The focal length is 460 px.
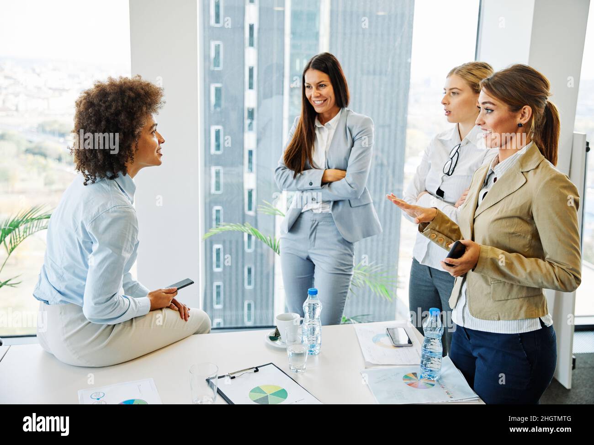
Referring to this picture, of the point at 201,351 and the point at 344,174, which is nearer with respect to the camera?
the point at 201,351

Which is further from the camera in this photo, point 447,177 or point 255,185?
point 255,185

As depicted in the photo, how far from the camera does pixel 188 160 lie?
3.17 meters

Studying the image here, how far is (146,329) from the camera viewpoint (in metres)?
1.70

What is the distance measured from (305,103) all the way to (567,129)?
5.95 ft

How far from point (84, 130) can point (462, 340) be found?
163 centimetres

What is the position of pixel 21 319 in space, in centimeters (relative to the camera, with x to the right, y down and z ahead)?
(-206, 73, 348)

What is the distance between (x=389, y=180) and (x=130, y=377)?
102 inches

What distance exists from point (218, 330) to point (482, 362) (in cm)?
245

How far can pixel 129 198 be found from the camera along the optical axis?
1839 mm

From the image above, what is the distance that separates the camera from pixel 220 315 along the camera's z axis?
3.64 meters

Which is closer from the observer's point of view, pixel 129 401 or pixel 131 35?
pixel 129 401

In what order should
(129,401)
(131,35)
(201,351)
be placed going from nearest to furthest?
1. (129,401)
2. (201,351)
3. (131,35)

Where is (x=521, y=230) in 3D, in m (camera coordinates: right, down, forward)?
(0.75, 0.03, 1.54)

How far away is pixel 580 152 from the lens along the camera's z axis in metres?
2.97

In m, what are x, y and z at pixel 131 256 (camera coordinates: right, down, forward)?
(-0.65, 0.13, 1.84)

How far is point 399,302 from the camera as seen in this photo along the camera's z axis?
384 cm

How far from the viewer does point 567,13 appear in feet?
10.0

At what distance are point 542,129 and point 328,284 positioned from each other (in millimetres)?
1354

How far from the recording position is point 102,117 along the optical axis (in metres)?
1.81

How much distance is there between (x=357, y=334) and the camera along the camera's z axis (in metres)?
1.85

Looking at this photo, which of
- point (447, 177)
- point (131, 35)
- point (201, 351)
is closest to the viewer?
point (201, 351)

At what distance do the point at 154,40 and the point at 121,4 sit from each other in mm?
392
